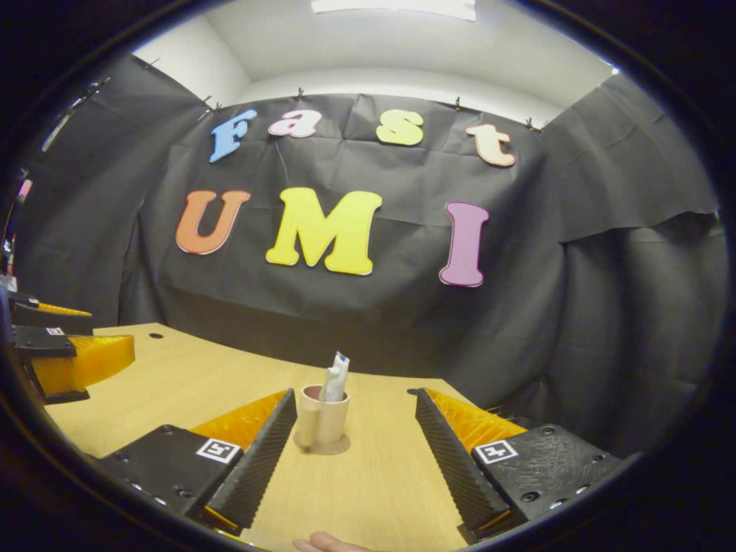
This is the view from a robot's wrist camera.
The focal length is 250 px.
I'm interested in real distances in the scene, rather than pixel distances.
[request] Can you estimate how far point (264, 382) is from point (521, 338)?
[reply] approx. 79.1 cm
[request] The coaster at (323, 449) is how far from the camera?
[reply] approx. 28.0 cm
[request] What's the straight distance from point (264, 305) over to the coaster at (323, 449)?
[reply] approx. 55.0 cm
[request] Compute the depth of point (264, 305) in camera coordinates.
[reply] approx. 72.5 cm
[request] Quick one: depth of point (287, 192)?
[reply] approx. 80.3 cm
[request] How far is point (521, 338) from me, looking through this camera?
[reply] approx. 68.6 cm
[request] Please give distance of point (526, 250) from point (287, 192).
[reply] approx. 87.6 cm
